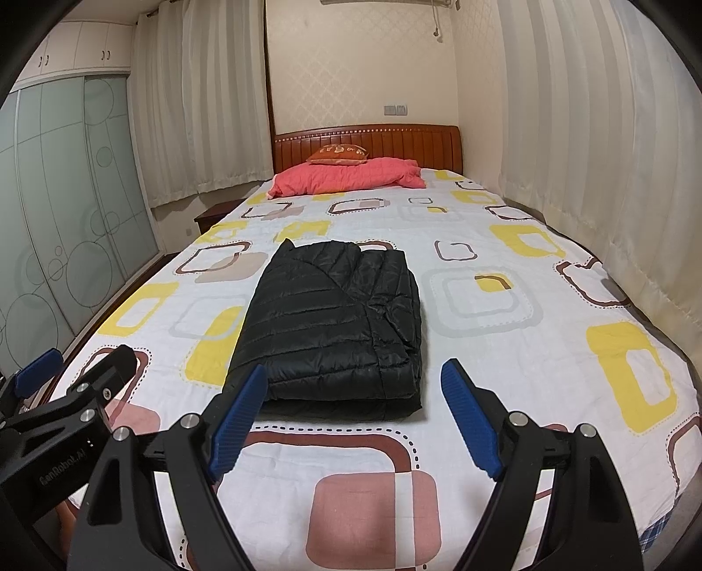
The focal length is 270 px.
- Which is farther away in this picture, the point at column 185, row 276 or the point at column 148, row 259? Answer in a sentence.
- In this photo, of the point at column 185, row 276 and the point at column 148, row 259, the more distant one is the point at column 148, row 259.
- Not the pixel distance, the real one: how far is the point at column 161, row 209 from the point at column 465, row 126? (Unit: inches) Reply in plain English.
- Straight-line distance, the point at column 161, row 209 to the point at column 465, row 126: 104.4 inches.
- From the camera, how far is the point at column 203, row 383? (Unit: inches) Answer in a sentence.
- As far as I can tell, the point at column 203, row 383 is 14.8 inches from the camera.
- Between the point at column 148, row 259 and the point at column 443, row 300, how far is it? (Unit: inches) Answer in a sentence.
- In the real scene, the point at column 443, row 300 and the point at column 148, row 259 are separated by 103.7 inches, point to point.
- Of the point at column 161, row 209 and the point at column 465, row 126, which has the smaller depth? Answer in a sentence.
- Between the point at column 161, row 209 and the point at column 465, row 126, the one that comes first in depth is the point at column 465, row 126.
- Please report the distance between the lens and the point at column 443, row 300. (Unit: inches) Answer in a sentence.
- The distance between the lens and the point at column 443, row 300 is 20.6 inches.
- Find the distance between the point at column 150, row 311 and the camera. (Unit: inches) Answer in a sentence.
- The z-distance from the camera to the point at column 150, row 311 is 21.8 inches.
